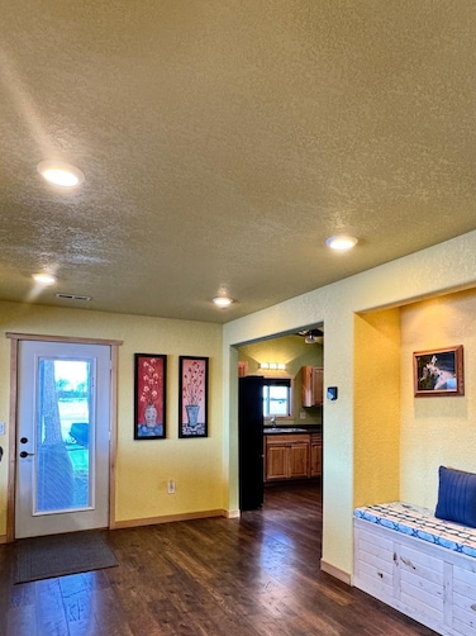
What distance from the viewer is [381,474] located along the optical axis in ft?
11.4

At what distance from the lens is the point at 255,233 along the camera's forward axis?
2.85 meters

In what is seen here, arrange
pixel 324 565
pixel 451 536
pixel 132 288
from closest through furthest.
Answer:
pixel 451 536 → pixel 324 565 → pixel 132 288

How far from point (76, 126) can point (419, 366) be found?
2.89 metres

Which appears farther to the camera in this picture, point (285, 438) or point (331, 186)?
point (285, 438)

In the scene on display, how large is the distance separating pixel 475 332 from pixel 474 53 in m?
2.22

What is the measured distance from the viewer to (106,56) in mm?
1523

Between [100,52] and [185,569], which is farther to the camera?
[185,569]

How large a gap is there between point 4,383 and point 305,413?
17.5 feet

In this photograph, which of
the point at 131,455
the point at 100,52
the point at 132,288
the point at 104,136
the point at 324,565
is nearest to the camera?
the point at 100,52

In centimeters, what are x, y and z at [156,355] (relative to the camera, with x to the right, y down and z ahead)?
(-96, 49, 547)

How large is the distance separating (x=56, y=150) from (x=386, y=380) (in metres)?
2.82

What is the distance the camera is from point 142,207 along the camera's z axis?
99.7 inches

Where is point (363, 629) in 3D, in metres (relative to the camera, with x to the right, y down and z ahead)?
(0.80, 1.97, 2.55)

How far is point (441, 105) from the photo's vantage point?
5.46ft

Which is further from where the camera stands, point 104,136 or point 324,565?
point 324,565

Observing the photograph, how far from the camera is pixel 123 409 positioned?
5.19 m

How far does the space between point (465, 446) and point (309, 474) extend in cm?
511

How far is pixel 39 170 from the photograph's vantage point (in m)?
2.20

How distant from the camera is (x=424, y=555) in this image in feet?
8.78

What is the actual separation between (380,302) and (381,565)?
193cm

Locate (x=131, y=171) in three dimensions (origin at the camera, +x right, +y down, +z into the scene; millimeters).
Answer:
(-465, -620, 2183)

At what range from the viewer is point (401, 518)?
9.74 feet
